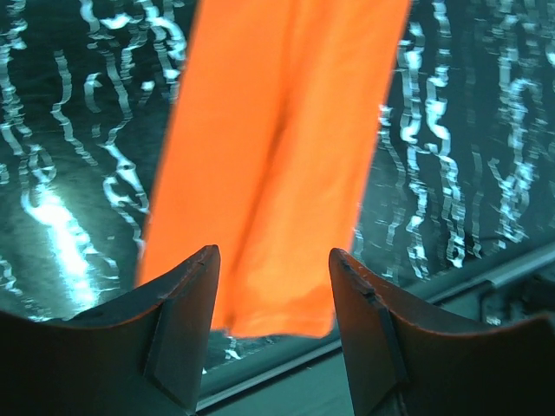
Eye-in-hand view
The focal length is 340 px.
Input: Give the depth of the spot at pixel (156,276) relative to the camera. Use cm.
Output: Approximately 28.5cm.
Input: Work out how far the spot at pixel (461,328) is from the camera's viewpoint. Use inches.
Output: Approximately 2.5in.
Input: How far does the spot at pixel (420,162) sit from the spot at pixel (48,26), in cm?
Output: Approximately 35.9cm.
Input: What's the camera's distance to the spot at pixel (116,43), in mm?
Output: Approximately 249mm.
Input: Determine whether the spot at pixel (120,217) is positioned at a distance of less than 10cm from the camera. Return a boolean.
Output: False
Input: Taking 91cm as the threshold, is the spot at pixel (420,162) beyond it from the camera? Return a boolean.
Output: False
